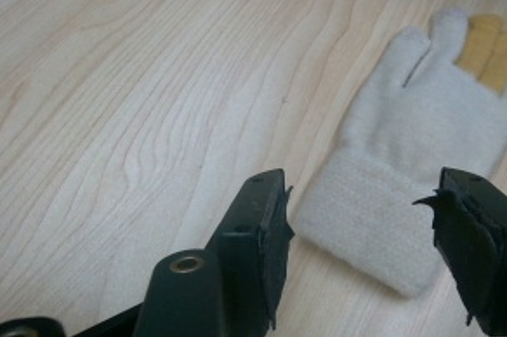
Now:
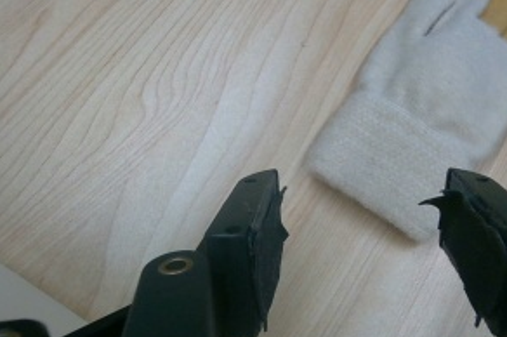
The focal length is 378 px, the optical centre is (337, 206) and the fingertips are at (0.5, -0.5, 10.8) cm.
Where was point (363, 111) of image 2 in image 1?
[348, 169]
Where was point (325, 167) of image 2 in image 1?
[313, 231]
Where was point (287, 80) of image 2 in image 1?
[270, 139]
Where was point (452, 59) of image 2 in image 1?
[431, 112]
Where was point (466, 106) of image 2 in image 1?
[448, 157]
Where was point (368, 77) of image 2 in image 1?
[350, 133]
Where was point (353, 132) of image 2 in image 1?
[338, 192]
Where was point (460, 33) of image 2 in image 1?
[438, 84]
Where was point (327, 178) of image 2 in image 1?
[315, 241]
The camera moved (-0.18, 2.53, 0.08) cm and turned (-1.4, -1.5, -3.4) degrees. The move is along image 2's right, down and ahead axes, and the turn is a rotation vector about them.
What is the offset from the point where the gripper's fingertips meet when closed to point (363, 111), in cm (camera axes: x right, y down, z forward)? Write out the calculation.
Same point in image 1: (348, 169)
Lens distortion: small
Without the rotation = (348, 169) rotated by (1.4, 1.5, 3.4) degrees = (360, 161)
Parallax in y = 161 - 111 = 50 px
Pixels from centre = 161 - 206 = -45 px
Depth = (focal length * move down - pixels from centre * move ahead) / parallax = (378 * 2.53 - (-45) * 0.08) / 50 = (956.34 - (-3.6)) / 50 = 959.94 / 50 = 19.2 cm
Right of the camera = (x - centre x) * depth / focal length = (363 - 337) * 19.2 / 378 = 1.3 cm
Down from the camera = (y - centre y) * depth / focal length = (111 - 206) * 19.2 / 378 = -4.8 cm
Offset = (right, down, depth) - fingertips = (1.3, -4.8, 19.2) - (0.5, -0.5, 10.8) = (0.8, -4.3, 8.4) cm
Would closing now pinch that exact spot? no
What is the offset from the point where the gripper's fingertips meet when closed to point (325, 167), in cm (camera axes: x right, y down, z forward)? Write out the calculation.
Same point in image 1: (313, 231)
Lens distortion: small
Without the rotation = (313, 231) rotated by (1.4, 1.5, 3.4) degrees = (322, 221)
Parallax in y = 221 - 167 = 54 px
Pixels from centre = 221 - 206 = 15 px
Depth = (focal length * move down - pixels from centre * move ahead) / parallax = (378 * 2.53 - 15 * 0.08) / 54 = (956.34 - 1.2) / 54 = 955.14 / 54 = 17.7 cm
Right of the camera = (x - centre x) * depth / focal length = (325 - 337) * 17.7 / 378 = -0.6 cm
Down from the camera = (y - centre y) * depth / focal length = (167 - 206) * 17.7 / 378 = -1.8 cm
Offset = (right, down, depth) - fingertips = (-0.6, -1.8, 17.7) - (0.5, -0.5, 10.8) = (-1.1, -1.3, 6.9) cm
Would closing now pinch that exact spot? no
